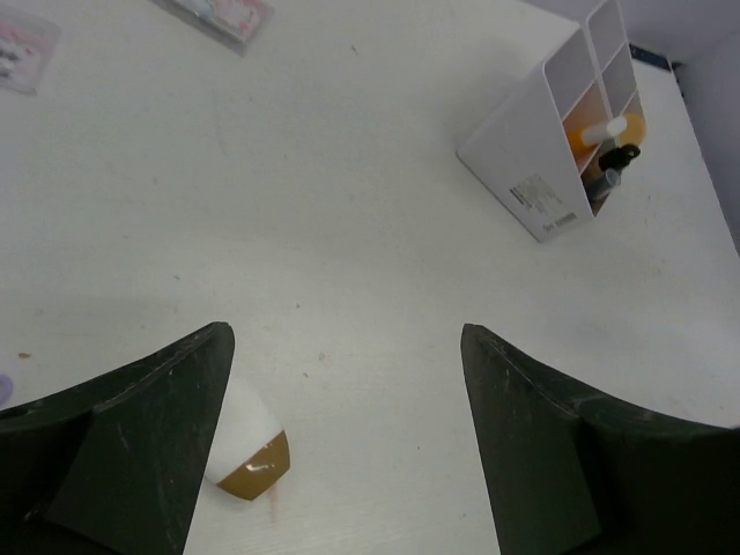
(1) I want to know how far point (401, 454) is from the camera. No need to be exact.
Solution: 37 cm
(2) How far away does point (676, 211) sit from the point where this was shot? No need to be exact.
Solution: 63 cm
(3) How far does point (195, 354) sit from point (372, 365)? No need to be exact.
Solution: 27 cm
